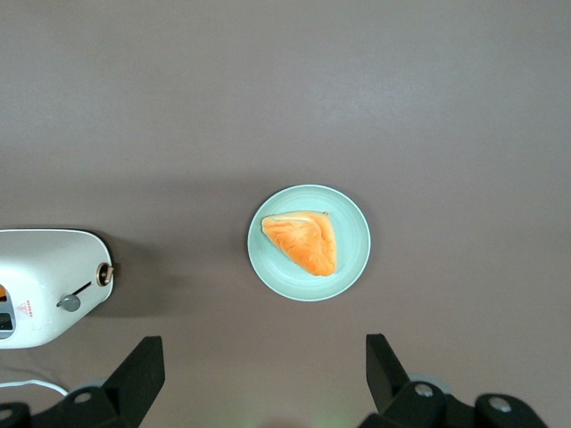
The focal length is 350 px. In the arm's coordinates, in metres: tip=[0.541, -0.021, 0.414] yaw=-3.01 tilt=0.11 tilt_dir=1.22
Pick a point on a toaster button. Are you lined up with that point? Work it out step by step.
Toaster button: pixel (70, 302)
Going straight down, the gripper lands at: (297, 191)
Error right in the picture ~ -0.304 m
Error up in the picture ~ -0.124 m
Picture right, in the arm's axes = (cos(yaw), sin(yaw)) = (cos(-3.01), sin(-3.01)) = (-0.991, -0.131)
Picture up, in the arm's axes = (-sin(yaw), cos(yaw)) = (0.131, -0.991)
Move = error right * picture right + error up * picture up = -0.304 * (-0.991, -0.131) + (-0.124) * (0.131, -0.991) = (0.285, 0.163) m
New position = tip + move = (0.541, -0.021) + (0.285, 0.163) = (0.826, 0.142) m
Distance to move = sqrt(0.285**2 + 0.163**2) = 0.328 m
Lined up (within 0.02 m)? 0.328 >= 0.02, so no
